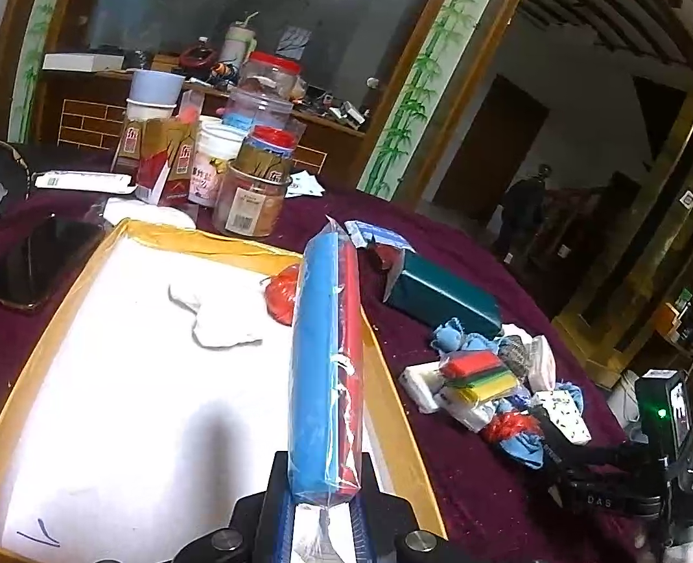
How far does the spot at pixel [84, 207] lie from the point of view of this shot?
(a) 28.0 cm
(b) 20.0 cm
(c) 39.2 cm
(c)
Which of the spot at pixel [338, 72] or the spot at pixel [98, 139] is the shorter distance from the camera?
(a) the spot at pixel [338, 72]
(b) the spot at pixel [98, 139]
(b)
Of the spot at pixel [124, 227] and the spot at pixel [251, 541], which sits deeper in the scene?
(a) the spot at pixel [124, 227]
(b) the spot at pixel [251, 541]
(a)
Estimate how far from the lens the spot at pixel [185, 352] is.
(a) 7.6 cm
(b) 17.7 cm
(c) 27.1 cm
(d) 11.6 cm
(c)
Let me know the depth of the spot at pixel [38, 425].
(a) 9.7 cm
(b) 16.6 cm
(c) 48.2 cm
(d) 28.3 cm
(b)
